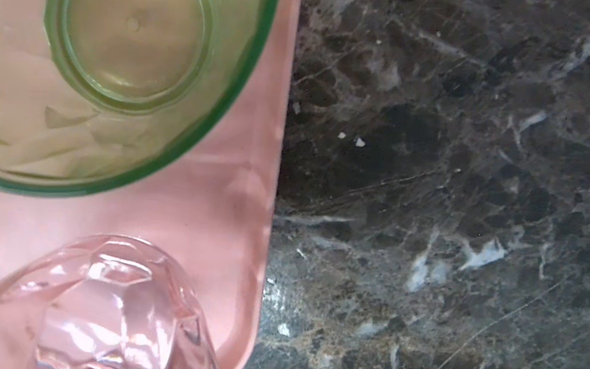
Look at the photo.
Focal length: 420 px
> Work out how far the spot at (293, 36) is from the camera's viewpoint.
15.3 centimeters
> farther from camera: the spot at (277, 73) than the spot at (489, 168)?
no
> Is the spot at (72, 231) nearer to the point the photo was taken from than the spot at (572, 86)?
yes
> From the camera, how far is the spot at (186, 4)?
15.2 centimeters
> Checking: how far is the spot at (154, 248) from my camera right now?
16.7 centimeters
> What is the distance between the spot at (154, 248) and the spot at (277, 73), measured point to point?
8.1 centimeters
